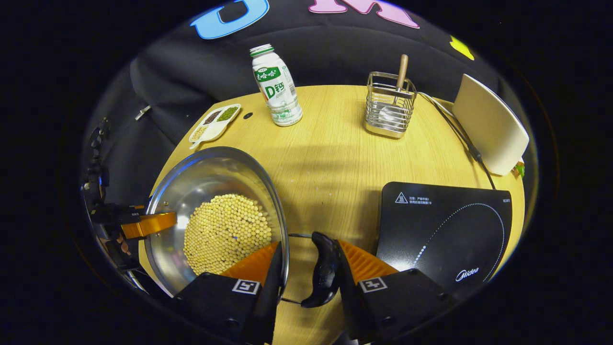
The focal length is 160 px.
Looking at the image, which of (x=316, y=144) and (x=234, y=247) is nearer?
(x=234, y=247)

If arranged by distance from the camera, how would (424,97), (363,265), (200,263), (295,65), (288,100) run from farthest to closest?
(295,65), (424,97), (288,100), (200,263), (363,265)

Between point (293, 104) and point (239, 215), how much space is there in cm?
24.8

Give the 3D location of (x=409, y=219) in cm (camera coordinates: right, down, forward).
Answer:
(10.1, 4.9, 12.3)

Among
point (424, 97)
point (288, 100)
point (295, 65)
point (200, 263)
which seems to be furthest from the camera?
point (295, 65)

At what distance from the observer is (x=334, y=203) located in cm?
20.2

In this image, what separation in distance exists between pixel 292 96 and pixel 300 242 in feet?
0.93

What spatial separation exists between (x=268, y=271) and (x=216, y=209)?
0.539ft

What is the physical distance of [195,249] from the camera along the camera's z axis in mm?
169

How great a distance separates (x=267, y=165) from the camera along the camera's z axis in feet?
0.87

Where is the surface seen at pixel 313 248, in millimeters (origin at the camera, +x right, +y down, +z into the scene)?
(8, 102, 173)

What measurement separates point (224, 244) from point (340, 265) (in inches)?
6.41

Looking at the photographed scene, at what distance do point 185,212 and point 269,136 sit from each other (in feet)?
0.79

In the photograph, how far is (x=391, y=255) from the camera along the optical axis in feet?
0.36

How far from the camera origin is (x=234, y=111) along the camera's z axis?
1.261 feet

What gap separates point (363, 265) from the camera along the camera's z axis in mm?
87

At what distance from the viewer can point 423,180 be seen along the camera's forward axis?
7.38 inches

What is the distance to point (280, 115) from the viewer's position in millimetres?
286

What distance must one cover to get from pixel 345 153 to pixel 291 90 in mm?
168

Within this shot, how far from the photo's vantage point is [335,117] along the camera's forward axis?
0.995ft

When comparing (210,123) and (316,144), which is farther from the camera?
(210,123)

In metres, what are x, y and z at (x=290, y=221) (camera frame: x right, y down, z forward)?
(-0.023, 0.070, 0.201)

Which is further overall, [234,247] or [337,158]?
[337,158]
